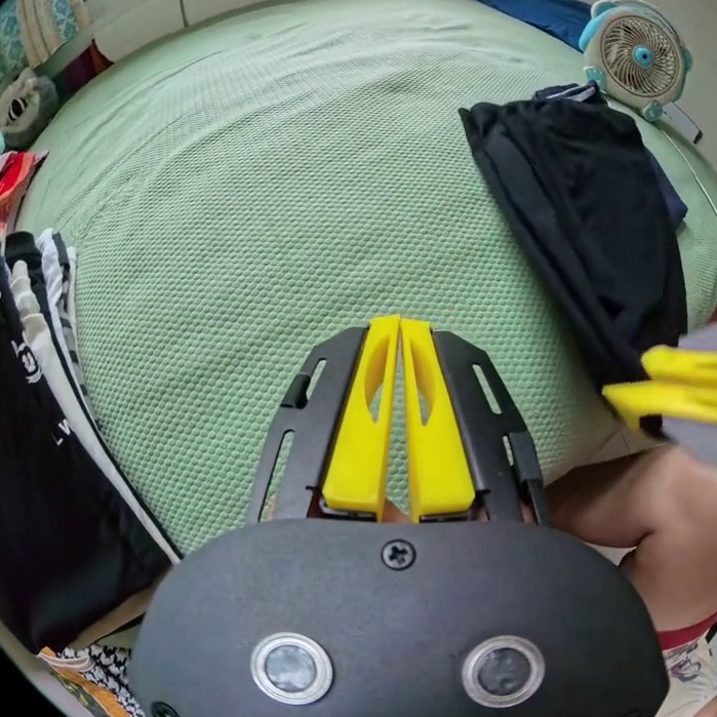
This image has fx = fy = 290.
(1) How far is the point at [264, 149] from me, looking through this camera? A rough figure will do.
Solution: About 11 in.
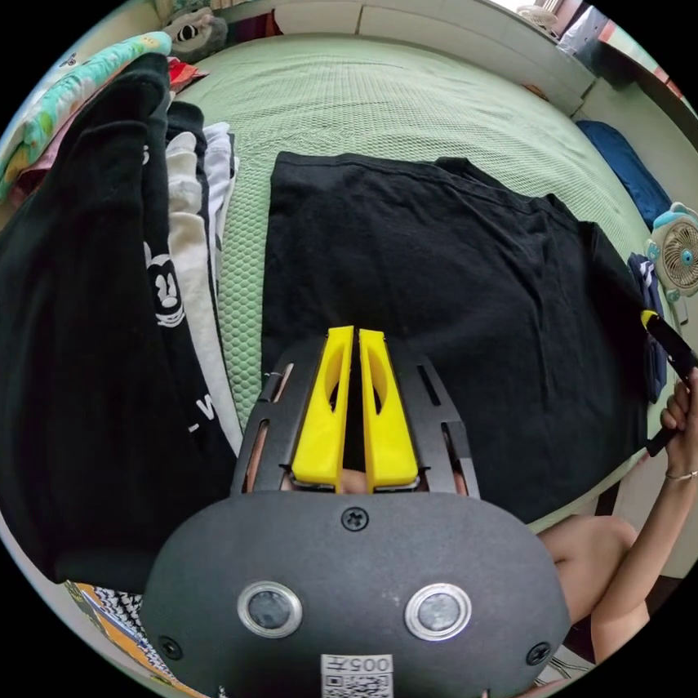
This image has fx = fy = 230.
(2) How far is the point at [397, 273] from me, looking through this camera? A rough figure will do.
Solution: About 7 in.
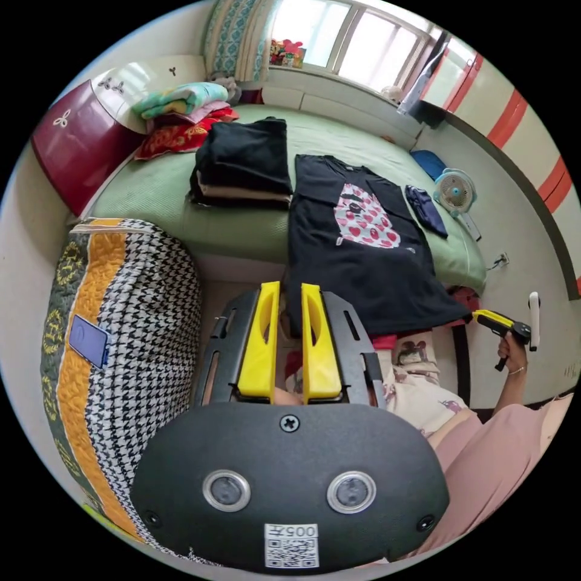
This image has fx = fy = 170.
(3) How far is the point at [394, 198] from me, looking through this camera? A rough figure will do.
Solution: About 24 in.
